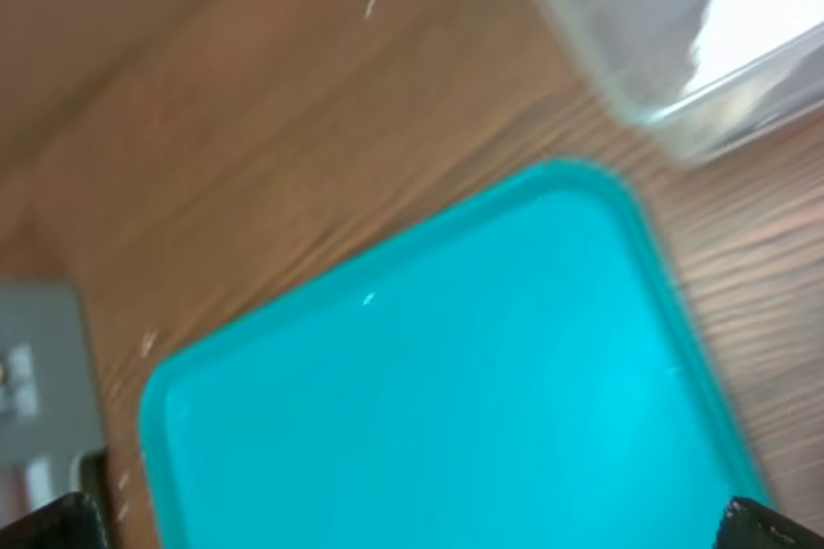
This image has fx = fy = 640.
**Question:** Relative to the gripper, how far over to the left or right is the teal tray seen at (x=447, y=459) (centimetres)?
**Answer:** 2.4 centimetres to the right

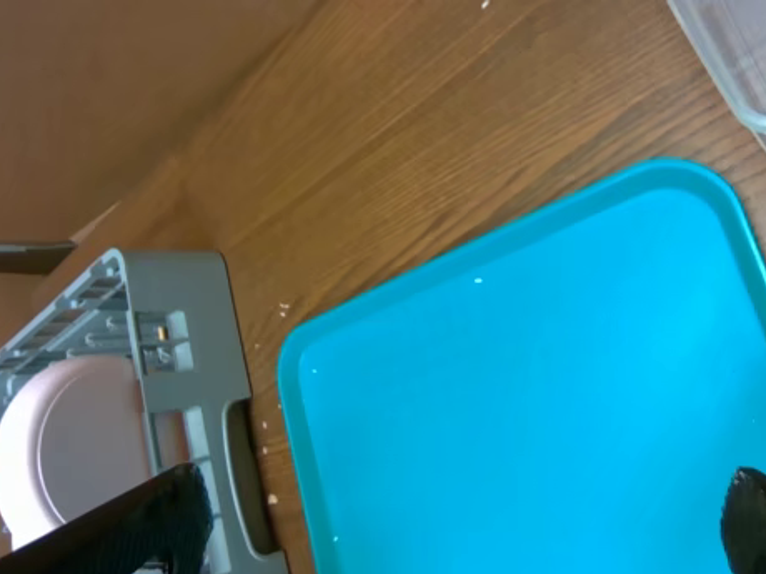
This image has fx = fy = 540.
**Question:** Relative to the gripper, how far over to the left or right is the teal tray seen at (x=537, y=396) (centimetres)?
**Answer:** 4.9 centimetres to the right

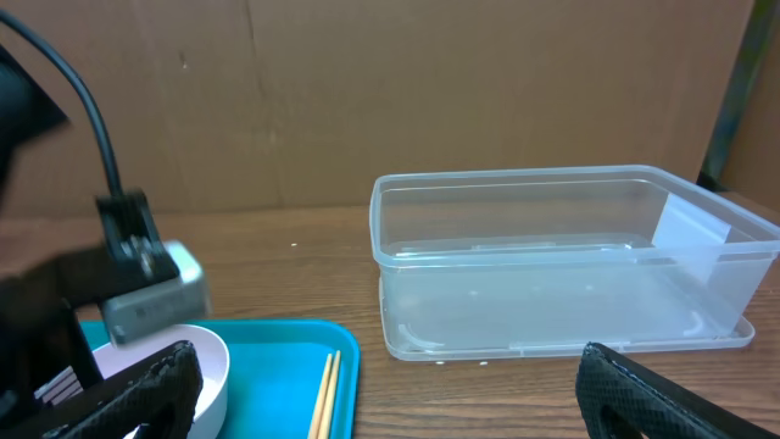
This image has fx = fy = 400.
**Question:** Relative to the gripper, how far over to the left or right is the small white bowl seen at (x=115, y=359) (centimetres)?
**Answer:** 20.3 centimetres to the left

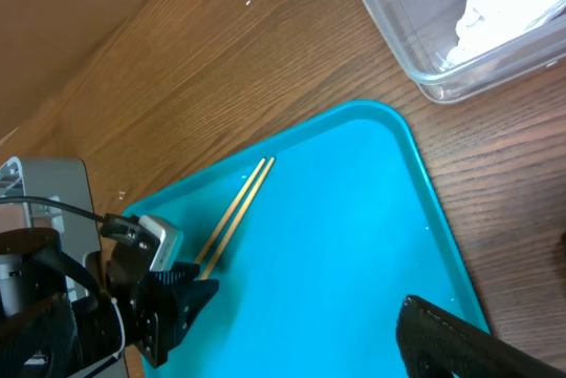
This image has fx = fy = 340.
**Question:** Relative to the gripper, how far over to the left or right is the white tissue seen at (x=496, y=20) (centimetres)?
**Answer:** 18.7 centimetres to the right

